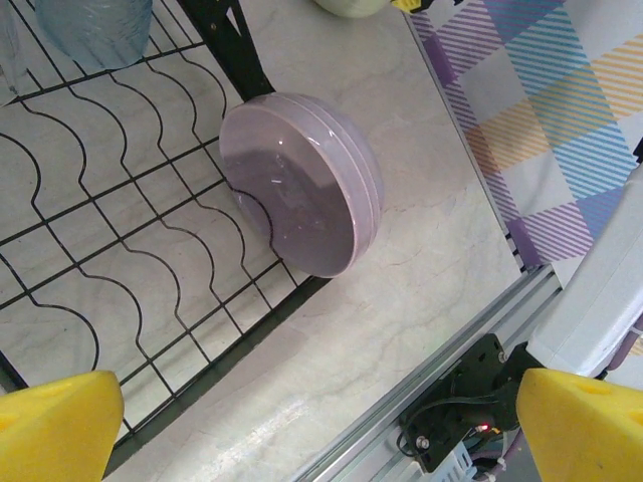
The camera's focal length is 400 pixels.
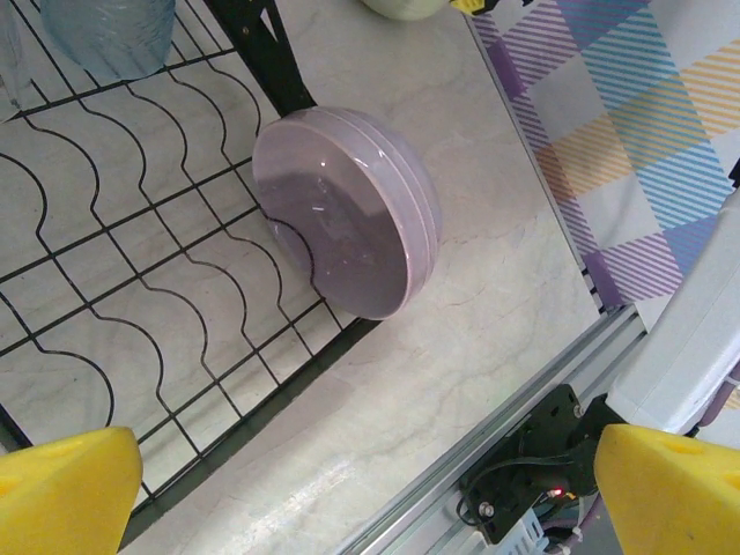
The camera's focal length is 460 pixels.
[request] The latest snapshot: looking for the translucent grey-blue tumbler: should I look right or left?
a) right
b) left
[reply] b) left
